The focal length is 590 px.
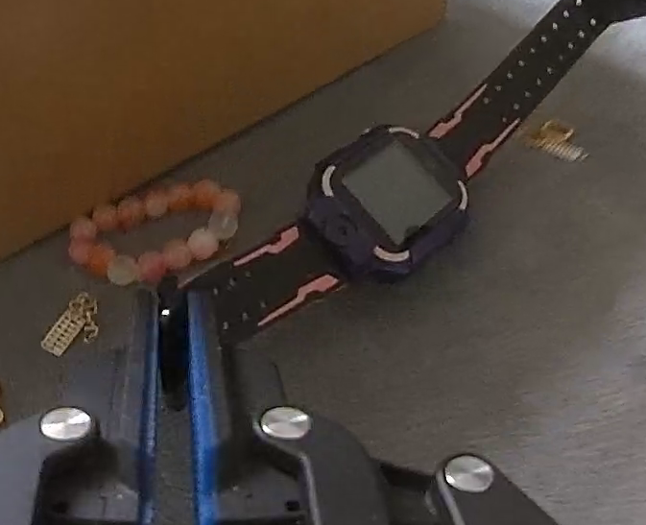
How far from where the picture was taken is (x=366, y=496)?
71mm

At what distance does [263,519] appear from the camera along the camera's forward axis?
0.232 feet

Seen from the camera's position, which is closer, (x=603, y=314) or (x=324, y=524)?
(x=324, y=524)

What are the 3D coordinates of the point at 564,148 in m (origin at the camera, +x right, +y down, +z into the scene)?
(0.099, -0.041, 0.220)

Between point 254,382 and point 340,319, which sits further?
point 340,319

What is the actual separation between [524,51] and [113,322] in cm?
16.4

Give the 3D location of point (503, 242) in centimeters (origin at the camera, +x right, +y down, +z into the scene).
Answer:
(6.1, -0.5, 19.2)

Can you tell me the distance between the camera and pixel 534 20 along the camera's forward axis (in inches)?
10.93

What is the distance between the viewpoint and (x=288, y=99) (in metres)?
0.232

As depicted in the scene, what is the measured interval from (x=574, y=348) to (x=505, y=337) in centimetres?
2.3

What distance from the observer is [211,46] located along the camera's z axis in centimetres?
18.3

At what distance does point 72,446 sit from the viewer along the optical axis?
0.231 ft

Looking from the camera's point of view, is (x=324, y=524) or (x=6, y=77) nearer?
(x=324, y=524)

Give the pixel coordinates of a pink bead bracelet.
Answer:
(155, 231)

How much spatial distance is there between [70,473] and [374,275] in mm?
108

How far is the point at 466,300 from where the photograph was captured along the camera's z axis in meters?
0.178

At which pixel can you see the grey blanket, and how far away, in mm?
(592, 340), 168 mm

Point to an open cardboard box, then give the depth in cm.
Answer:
(85, 23), 14.4 cm

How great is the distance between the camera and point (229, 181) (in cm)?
21.0

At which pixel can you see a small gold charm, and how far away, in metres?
(70, 327), 0.168 metres
